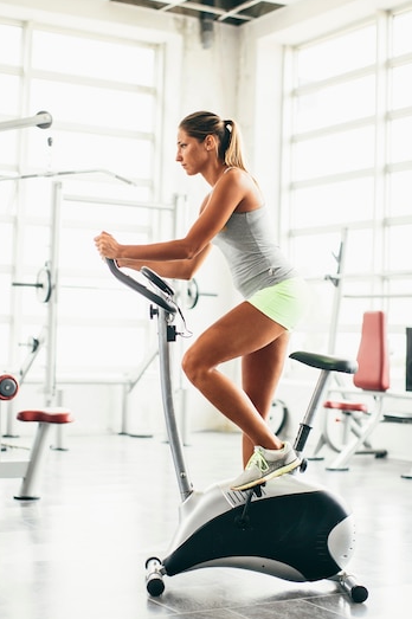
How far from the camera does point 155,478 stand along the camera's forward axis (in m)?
5.47

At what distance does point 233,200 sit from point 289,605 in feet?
4.15

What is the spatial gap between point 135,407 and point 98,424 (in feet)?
1.26

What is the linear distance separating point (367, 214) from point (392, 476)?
2764 mm

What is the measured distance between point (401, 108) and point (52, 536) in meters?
5.29

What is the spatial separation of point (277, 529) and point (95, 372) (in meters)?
5.70

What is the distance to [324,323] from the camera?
832cm

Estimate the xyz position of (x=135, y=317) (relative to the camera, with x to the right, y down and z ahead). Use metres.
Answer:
(-0.66, 0.08, 8.73)

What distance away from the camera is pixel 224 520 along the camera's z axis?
2945 mm

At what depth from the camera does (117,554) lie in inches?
137

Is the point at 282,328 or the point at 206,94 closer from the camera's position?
the point at 282,328

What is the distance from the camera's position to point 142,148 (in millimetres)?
8838

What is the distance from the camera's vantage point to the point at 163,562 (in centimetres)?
297

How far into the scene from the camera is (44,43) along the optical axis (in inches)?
333

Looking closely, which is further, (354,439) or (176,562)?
(354,439)

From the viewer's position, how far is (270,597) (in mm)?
2952

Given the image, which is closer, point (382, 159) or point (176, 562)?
point (176, 562)

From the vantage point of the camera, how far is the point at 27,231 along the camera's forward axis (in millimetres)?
8291

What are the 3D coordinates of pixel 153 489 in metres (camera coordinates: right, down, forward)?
(-0.29, 0.98, 5.06)

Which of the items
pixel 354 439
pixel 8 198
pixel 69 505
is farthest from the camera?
pixel 8 198

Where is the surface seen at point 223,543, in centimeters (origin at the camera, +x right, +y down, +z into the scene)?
(5, 74, 295)

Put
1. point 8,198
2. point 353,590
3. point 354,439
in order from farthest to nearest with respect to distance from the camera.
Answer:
point 8,198 > point 354,439 > point 353,590

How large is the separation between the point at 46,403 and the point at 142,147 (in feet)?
10.6
